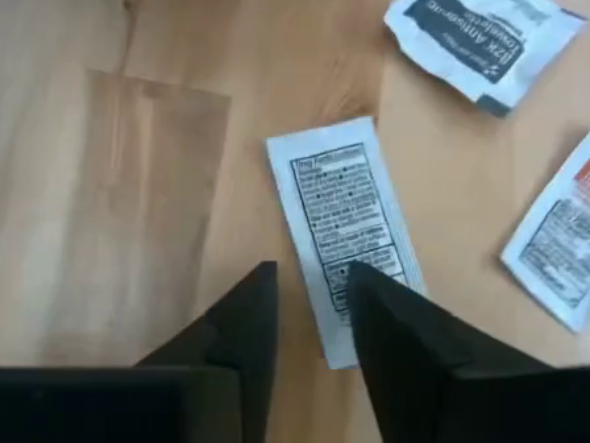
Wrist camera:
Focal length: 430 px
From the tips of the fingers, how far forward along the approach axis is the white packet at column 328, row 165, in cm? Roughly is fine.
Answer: 2
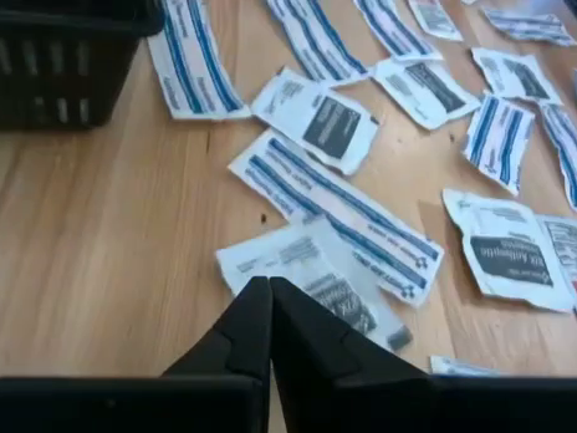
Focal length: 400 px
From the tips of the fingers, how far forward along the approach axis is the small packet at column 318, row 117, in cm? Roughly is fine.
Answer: 10
